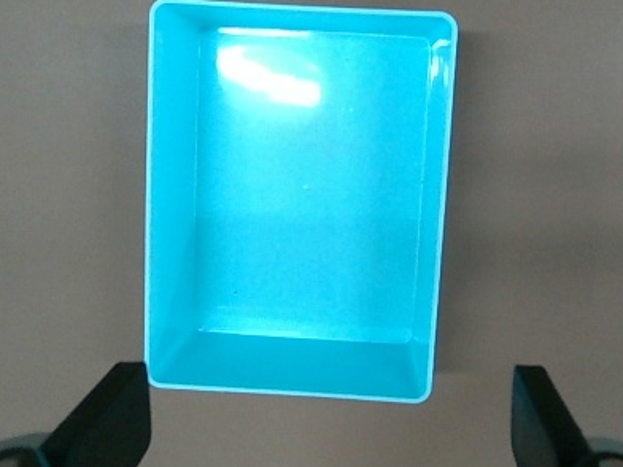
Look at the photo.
Input: In its own camera frame, must the tool tip rise or drop to point straight at the blue container located at <297, 119>?
A) down
B) up
Output: B
Input: How should I move, left or right, to get my gripper in line with the blue container located at <297, 119>?
A) right
B) left
Output: B
Input: I need the approach-axis distance from the fingertips to the blue container located at <297, 119>.
A) 17.0 inches
B) 9.7 inches
C) 5.5 inches
Output: A
